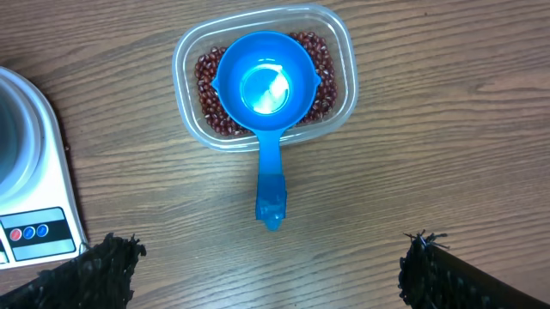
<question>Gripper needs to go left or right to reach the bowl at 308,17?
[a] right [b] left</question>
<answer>[a]</answer>
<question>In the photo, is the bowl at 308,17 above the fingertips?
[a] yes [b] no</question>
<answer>[a]</answer>
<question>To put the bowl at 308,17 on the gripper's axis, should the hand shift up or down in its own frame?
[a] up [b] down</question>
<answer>[a]</answer>
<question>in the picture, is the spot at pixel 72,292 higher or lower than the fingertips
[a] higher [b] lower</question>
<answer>[b]</answer>
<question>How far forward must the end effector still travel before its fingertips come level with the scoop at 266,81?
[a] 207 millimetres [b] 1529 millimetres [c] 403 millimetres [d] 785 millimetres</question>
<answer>[a]</answer>
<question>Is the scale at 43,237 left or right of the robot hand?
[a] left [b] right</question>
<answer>[a]</answer>
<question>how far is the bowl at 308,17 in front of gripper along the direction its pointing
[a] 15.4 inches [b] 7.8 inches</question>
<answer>[b]</answer>
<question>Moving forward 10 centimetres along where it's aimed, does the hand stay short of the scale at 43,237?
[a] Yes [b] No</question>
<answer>[a]</answer>
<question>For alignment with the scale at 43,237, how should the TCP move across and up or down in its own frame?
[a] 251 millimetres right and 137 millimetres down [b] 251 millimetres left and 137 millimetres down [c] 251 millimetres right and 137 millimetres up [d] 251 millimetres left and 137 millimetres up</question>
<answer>[b]</answer>
